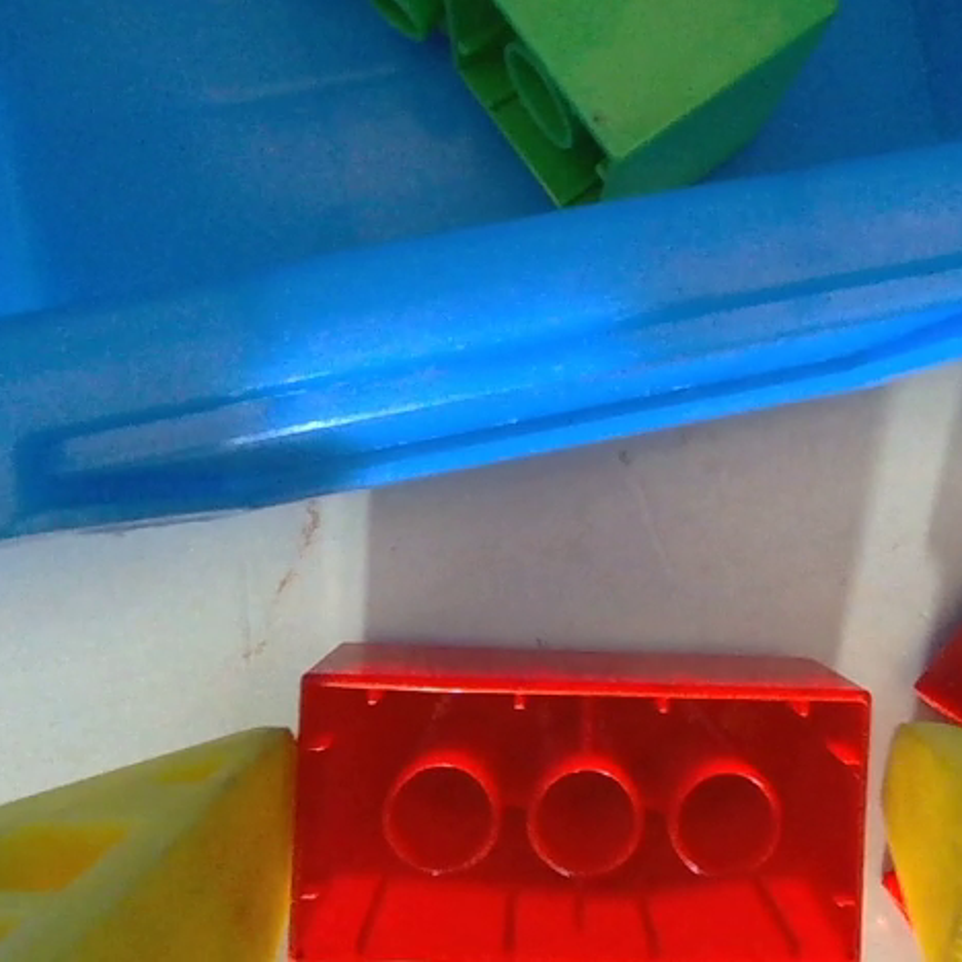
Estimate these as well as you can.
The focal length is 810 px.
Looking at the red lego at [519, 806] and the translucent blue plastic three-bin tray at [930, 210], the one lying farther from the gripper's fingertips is the translucent blue plastic three-bin tray.
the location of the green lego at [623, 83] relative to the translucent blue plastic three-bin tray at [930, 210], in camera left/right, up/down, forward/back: 0.022 m left, 0.018 m up and 0.017 m forward
